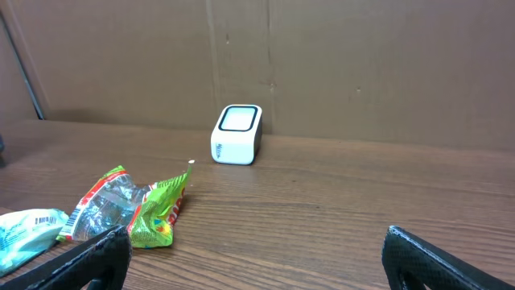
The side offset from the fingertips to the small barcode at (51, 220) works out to 275 millimeters left.
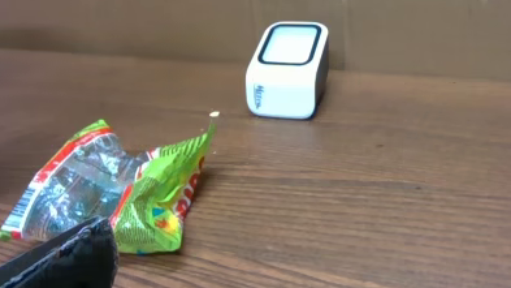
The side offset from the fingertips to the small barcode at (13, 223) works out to 239 millimeters left.
